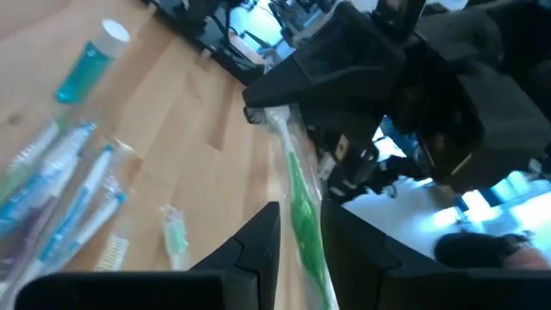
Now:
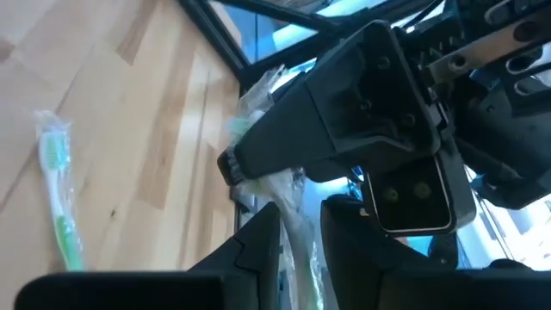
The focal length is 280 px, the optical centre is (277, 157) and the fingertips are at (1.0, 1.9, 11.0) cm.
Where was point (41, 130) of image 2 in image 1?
[164, 220]
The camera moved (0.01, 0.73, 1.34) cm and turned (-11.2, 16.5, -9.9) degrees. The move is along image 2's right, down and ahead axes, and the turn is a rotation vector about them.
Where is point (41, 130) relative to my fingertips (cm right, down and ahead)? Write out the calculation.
In image 1: (164, 220)
Lens distortion: small, but the parallax is too slight for a reliable depth
Estimated depth ≈ 21.8 cm
Right of the camera ≈ -18.6 cm
Down from the camera ≈ -2.2 cm
From the fingertips = (right, down, depth) − fingertips = (-18.6, -2.2, 21.8) − (1.0, 1.9, 11.0) = (-19.6, -4.1, 10.8) cm
Between the fingers? no
